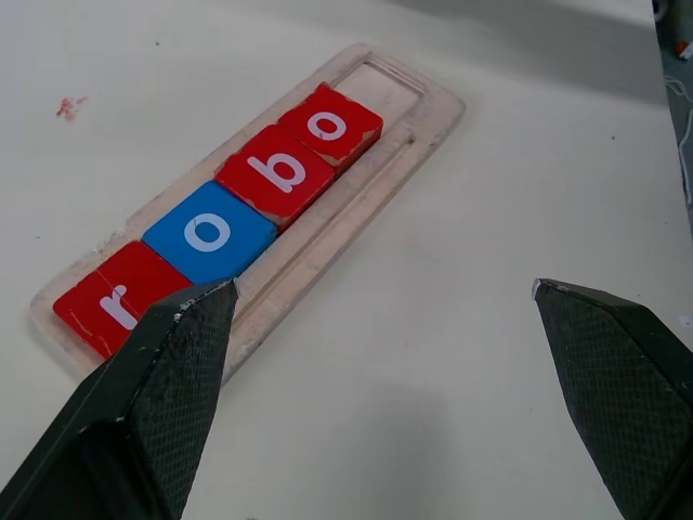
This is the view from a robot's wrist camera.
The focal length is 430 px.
From the camera's point of view, is the point at (181, 459) more than 6 inches away?
no
Which lies at the greater depth: the point at (179, 302) or the wooden tray at (429, 108)? Reply in plain English.
The wooden tray at (429, 108).
how far apart the point at (164, 394) and the wooden tray at (429, 108)
Round it. Reply in plain English.
About 6 inches, straight-line.
Nearer to camera: the point at (222, 356), or the point at (164, 394)? Reply in plain English.
The closer one is the point at (164, 394).
Between the point at (664, 340) and the point at (265, 496), which is nearer the lens? Reply in plain English.
The point at (664, 340) is closer to the camera.
What's the distance to the point at (607, 424) from the camera position? Round it. Reply in plain English.
Approximately 3 inches.
